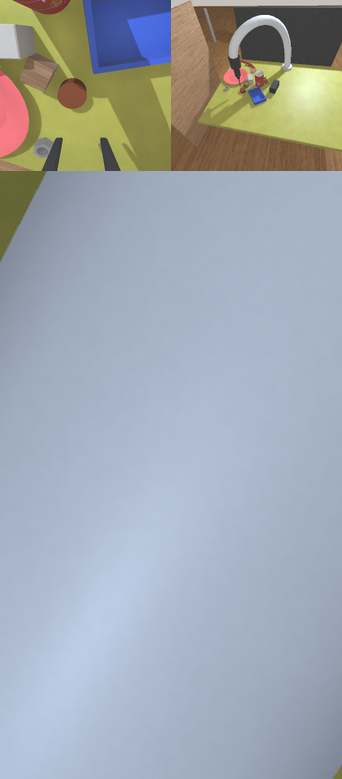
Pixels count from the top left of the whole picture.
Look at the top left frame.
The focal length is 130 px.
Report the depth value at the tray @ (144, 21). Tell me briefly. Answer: In this image, the depth of the tray @ (144, 21) is roughly 0.171 meters.
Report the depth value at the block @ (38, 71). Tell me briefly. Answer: In this image, the depth of the block @ (38, 71) is roughly 0.161 meters.
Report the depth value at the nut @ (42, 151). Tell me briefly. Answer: In this image, the depth of the nut @ (42, 151) is roughly 0.248 meters.
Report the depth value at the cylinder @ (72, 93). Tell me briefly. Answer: In this image, the depth of the cylinder @ (72, 93) is roughly 0.189 meters.
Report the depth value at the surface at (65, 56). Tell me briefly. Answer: In this image, the depth of the surface at (65, 56) is roughly 0.188 meters.
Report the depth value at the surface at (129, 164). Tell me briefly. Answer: In this image, the depth of the surface at (129, 164) is roughly 0.277 meters.
